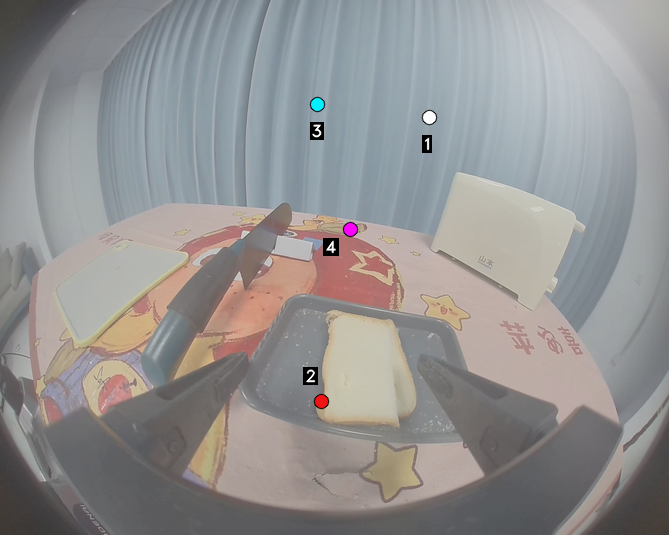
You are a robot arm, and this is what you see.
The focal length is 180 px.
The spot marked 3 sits six hundred ninety-three millimetres from the camera.
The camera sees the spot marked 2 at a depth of eighty-nine millimetres.
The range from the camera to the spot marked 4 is three hundred eighty-nine millimetres.
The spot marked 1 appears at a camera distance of six hundred seventeen millimetres.
